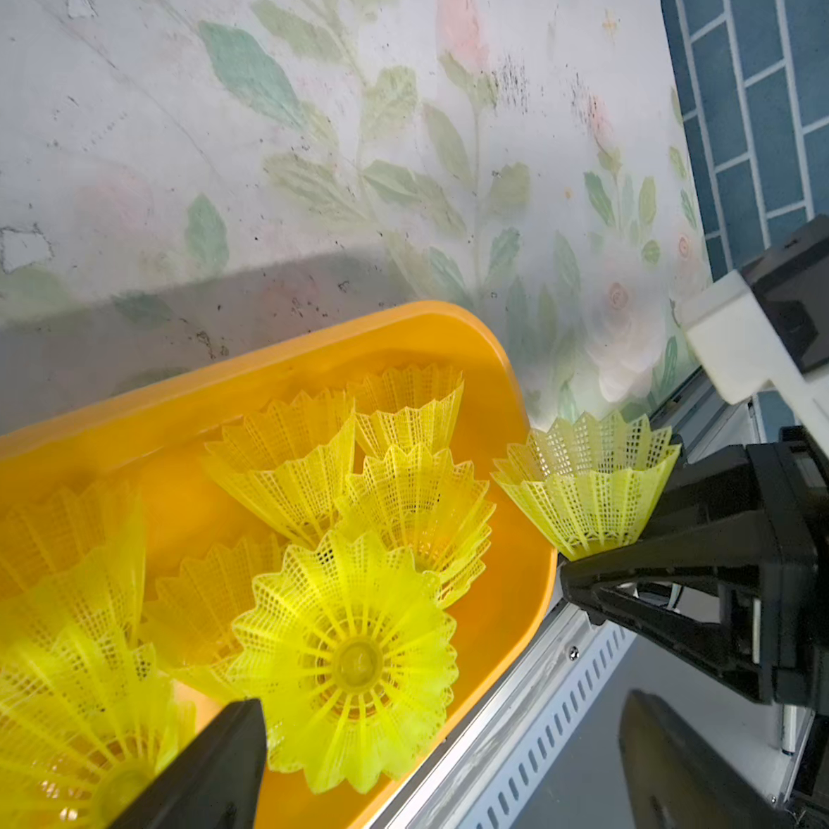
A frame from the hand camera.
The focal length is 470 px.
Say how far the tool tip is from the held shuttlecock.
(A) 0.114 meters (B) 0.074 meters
A

